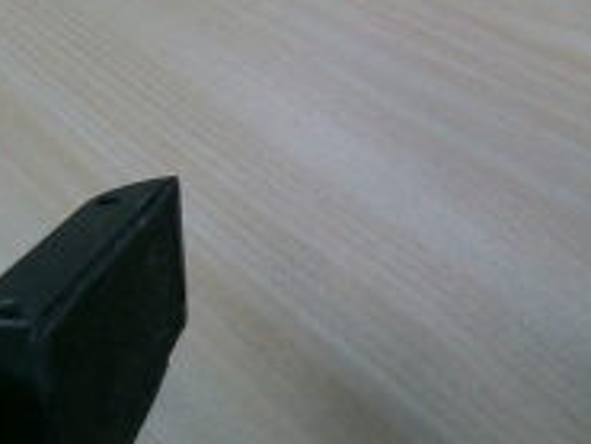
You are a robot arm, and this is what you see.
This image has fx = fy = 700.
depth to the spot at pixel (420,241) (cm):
13.8
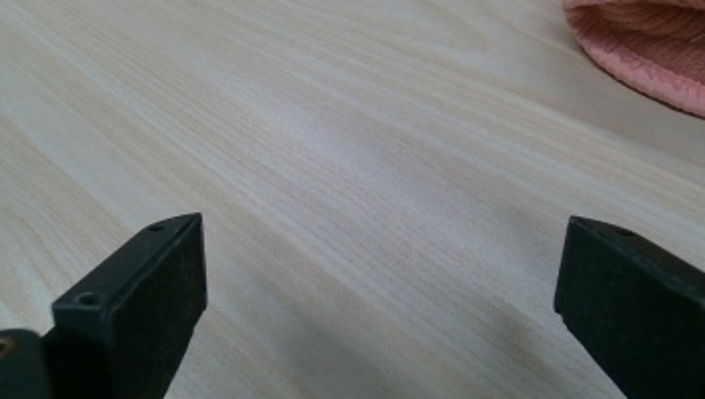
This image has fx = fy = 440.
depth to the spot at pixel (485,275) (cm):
12.4
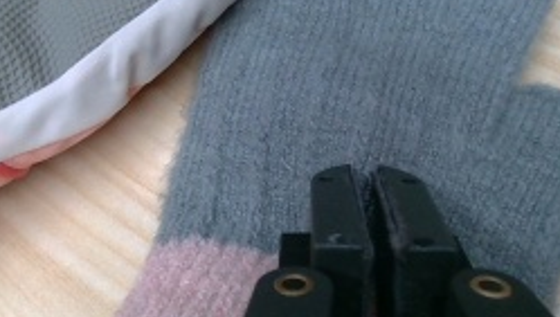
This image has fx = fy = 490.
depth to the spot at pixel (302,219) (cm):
10.2
